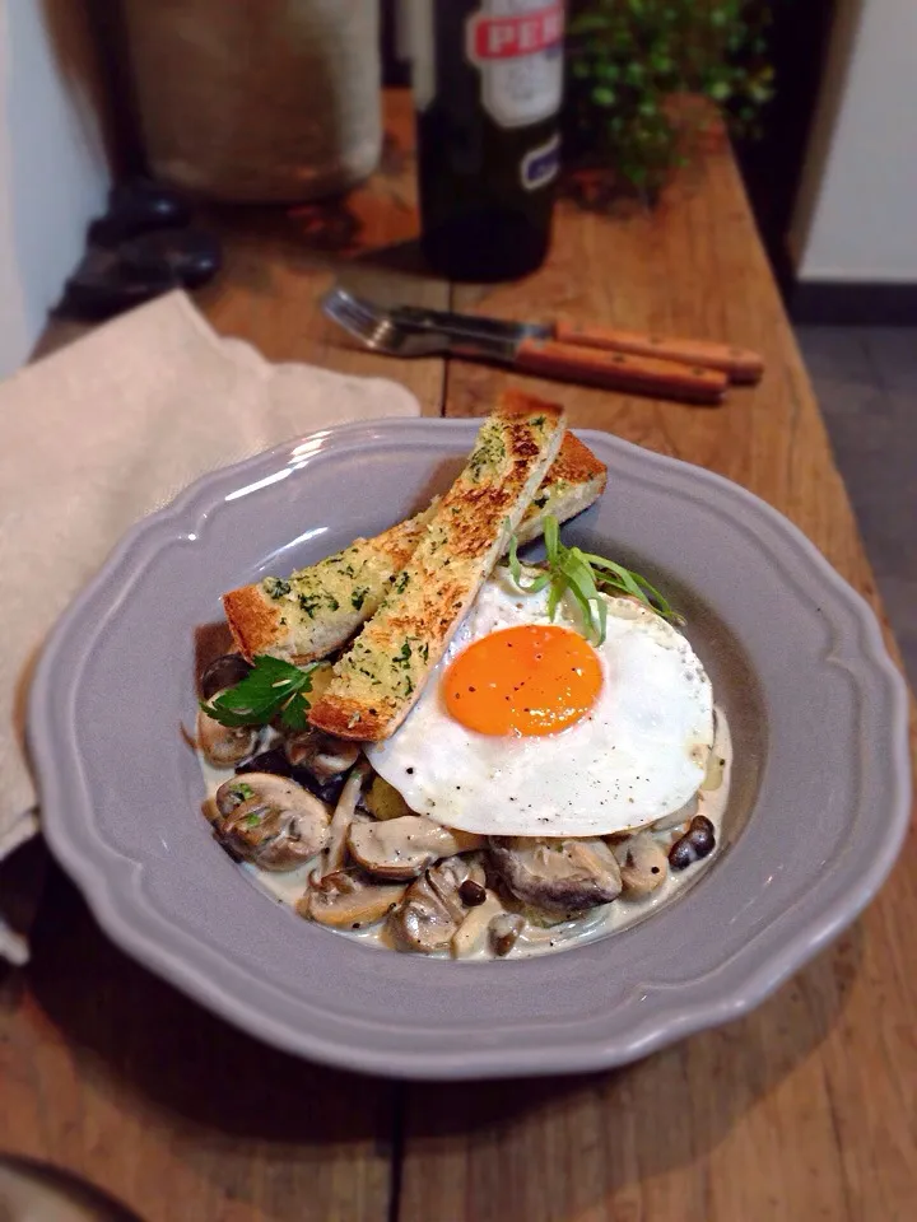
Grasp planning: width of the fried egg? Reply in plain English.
About 3.8 inches, judging by the image.
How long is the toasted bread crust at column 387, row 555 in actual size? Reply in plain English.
About 4.7 inches.
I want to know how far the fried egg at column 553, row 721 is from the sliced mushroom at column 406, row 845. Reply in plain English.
About 2.3 inches.
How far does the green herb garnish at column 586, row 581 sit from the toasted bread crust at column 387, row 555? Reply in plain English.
roughly 2.4 inches
